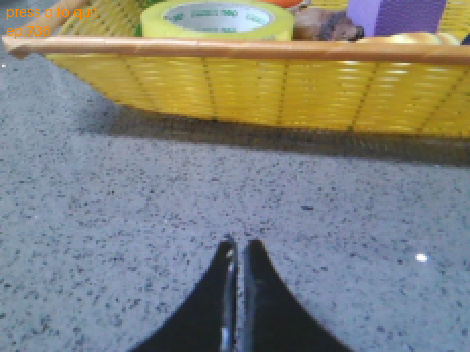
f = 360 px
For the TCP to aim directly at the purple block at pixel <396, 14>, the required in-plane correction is 13.7 cm right and 8.5 cm up.
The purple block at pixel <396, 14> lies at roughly 30.7 cm from the camera.
